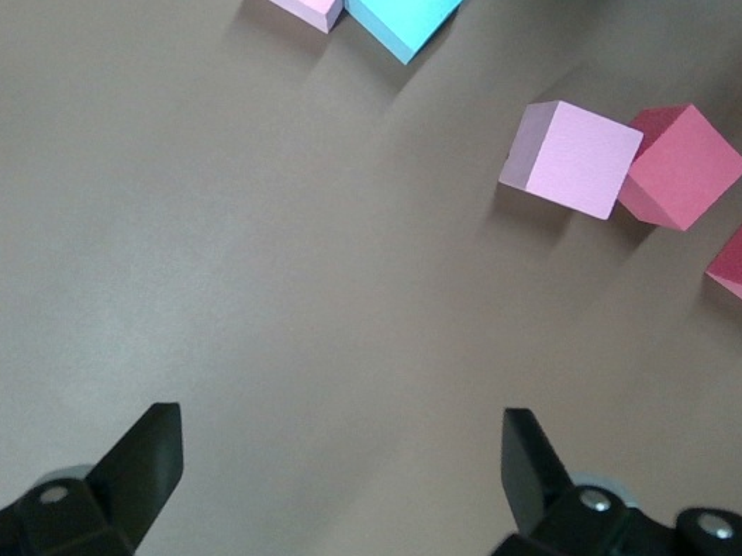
Input: What about the red block at (x=684, y=166), within 60 centimetres of the jaw tips?
Output: Yes.
